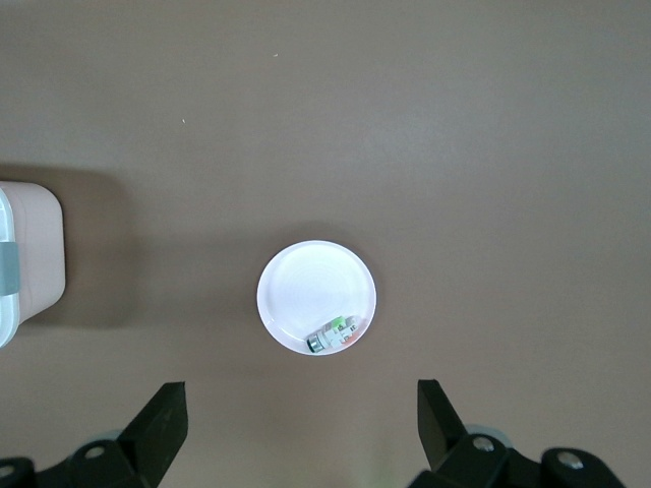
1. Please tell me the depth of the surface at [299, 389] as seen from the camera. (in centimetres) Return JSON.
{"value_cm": 65.2}
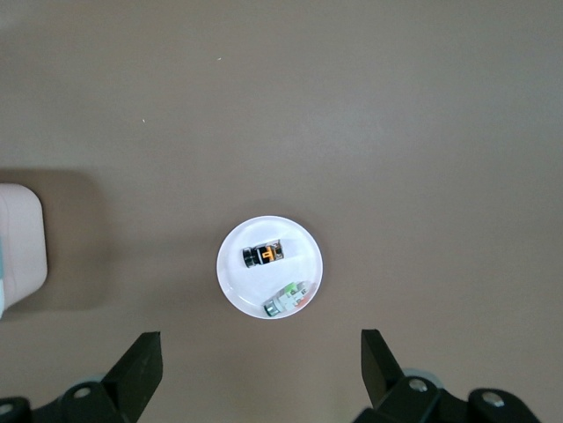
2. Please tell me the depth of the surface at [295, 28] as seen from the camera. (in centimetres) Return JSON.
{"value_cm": 56.5}
